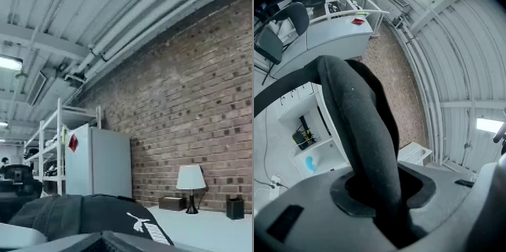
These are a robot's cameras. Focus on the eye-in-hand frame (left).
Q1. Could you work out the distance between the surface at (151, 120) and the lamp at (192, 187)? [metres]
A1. approx. 0.82 m

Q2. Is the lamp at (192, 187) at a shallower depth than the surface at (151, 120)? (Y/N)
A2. Y

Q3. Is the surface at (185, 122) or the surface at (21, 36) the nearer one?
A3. the surface at (185, 122)

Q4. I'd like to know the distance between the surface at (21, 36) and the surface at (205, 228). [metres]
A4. approx. 2.63 m

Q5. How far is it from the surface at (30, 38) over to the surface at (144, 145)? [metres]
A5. approx. 1.94 m

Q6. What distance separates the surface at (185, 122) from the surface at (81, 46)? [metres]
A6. approx. 1.88 m

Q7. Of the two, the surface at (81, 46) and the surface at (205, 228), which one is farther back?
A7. the surface at (81, 46)

